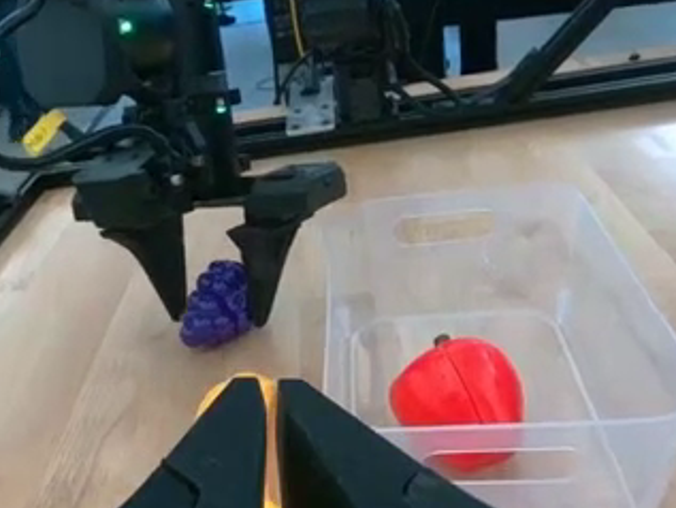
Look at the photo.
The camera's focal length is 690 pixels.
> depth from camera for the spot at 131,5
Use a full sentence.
The spot at 131,5 sits 12.7 in from the camera.
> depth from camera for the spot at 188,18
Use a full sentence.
The spot at 188,18 sits 14.5 in from the camera.
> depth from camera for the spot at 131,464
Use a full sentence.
The spot at 131,464 sits 14.0 in from the camera.
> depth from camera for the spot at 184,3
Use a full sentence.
The spot at 184,3 sits 14.4 in from the camera.
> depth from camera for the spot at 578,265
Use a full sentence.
The spot at 578,265 sits 16.0 in from the camera.
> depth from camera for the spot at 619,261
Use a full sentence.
The spot at 619,261 sits 13.3 in from the camera.
